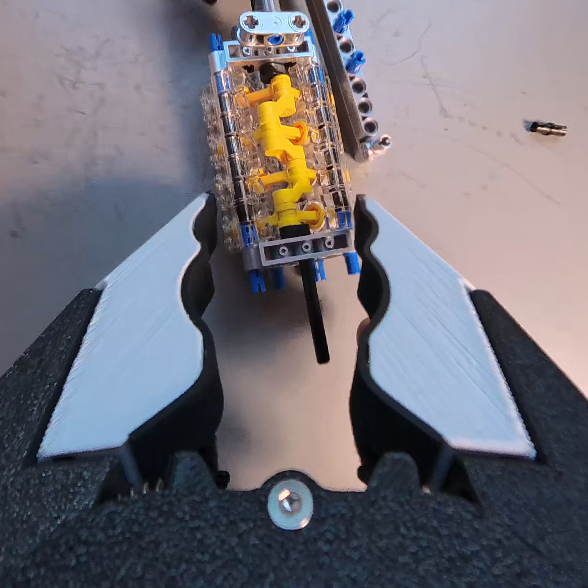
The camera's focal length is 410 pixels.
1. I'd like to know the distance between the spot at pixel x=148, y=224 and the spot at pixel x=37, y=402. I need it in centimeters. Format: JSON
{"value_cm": 10}
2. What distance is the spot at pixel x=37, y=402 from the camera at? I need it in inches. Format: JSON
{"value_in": 3}
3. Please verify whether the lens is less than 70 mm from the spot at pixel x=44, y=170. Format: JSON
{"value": false}
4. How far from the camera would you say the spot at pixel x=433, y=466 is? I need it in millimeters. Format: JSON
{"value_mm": 69}
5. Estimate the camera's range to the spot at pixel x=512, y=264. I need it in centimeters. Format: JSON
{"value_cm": 18}
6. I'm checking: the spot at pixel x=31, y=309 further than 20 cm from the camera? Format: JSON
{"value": false}
